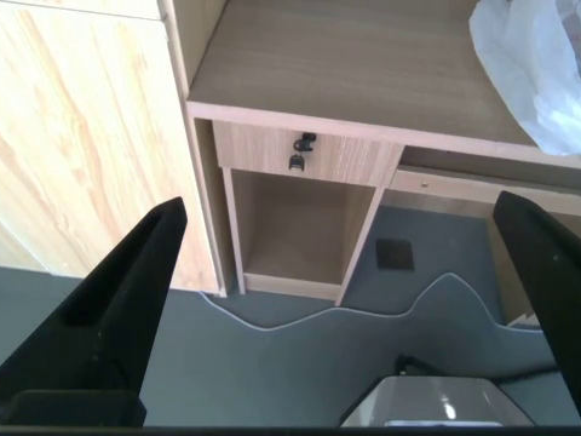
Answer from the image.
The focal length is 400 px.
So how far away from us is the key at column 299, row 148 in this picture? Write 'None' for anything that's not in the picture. 0.612 meters.
